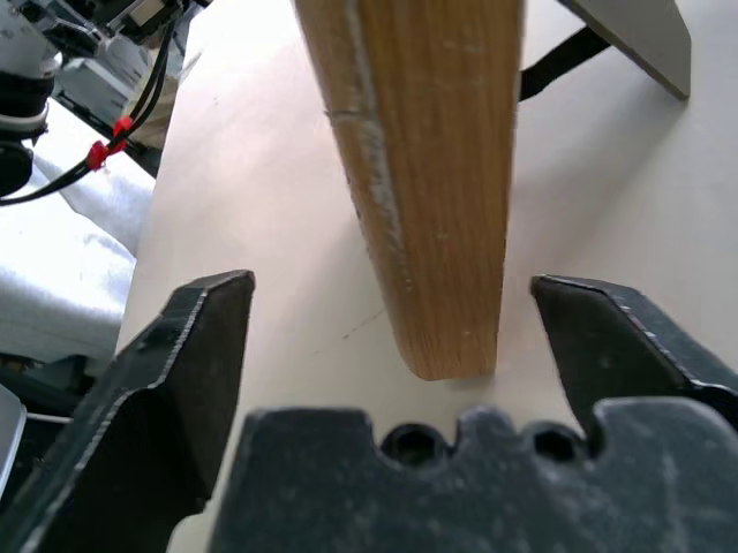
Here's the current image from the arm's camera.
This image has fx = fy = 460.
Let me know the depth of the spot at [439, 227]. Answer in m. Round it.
Roughly 0.08m
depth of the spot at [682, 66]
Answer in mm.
Roughly 139mm
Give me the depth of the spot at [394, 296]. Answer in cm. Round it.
Roughly 10cm
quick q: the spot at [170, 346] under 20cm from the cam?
Yep
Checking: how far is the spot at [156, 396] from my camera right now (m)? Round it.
Roughly 0.06m
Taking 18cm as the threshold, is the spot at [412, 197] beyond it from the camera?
Nope
